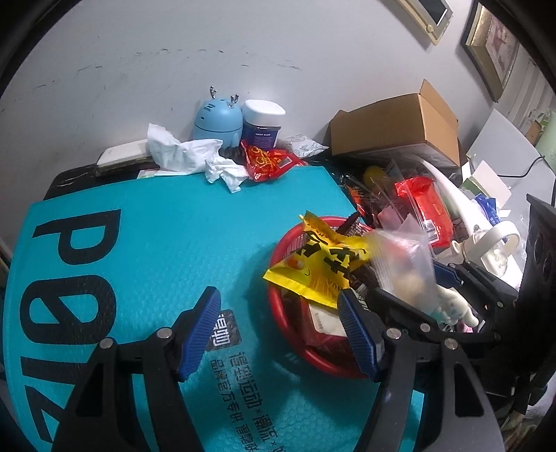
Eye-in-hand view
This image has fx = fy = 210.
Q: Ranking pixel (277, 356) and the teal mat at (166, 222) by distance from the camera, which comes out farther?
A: the teal mat at (166, 222)
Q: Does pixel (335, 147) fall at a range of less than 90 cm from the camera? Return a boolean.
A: true
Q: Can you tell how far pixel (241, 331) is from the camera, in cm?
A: 19.5 cm
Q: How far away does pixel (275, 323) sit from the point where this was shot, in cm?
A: 20.9 cm
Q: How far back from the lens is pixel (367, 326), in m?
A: 0.080 m
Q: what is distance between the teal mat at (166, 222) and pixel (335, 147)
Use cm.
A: 37.3 cm
